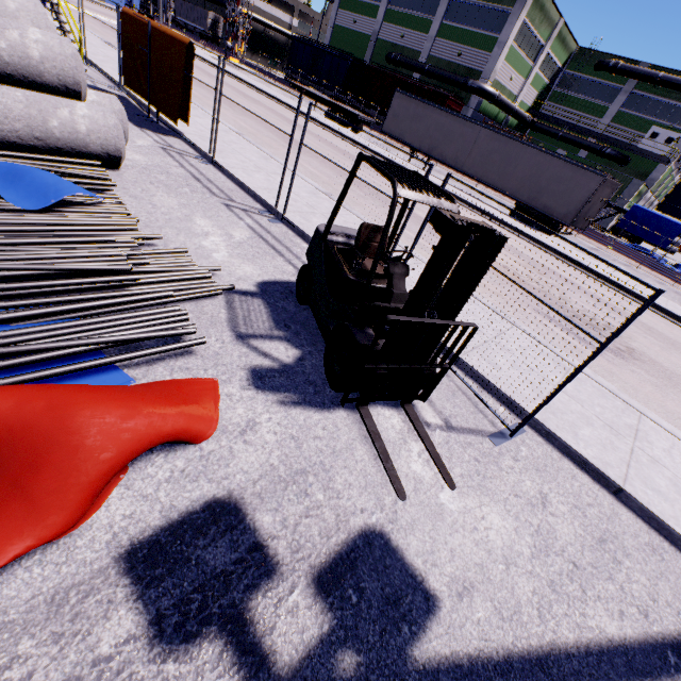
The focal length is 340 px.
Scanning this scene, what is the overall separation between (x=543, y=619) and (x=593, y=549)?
1.19 metres

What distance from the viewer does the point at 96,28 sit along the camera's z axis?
2406 centimetres

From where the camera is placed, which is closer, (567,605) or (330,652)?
(330,652)

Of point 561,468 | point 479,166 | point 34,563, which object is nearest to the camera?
point 34,563

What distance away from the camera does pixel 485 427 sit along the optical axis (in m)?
4.41

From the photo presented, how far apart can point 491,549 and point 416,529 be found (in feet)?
2.44

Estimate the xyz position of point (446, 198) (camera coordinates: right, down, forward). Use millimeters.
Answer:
(1167, -1565, 3752)

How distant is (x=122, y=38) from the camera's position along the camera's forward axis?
33.7 feet

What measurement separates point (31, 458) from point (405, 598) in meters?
2.71

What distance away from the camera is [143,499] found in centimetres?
247

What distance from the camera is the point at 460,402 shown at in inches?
182

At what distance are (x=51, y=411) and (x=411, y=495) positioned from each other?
2935 millimetres

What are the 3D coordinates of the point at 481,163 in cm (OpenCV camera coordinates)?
(874, -1098, 2111)

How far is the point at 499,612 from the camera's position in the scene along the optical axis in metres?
2.70

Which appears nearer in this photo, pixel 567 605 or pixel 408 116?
pixel 567 605

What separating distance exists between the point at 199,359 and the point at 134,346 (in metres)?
0.64

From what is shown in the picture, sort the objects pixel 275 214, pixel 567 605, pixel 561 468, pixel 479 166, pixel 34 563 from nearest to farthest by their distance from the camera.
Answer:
pixel 34 563 → pixel 567 605 → pixel 561 468 → pixel 275 214 → pixel 479 166

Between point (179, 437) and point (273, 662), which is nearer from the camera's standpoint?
point (273, 662)

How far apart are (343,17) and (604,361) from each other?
54.2 m

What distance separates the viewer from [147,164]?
742cm

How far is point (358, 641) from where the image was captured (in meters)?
2.26

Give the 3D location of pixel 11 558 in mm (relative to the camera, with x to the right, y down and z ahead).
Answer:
(-1809, 1195, 1870)

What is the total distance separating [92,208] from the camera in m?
4.76
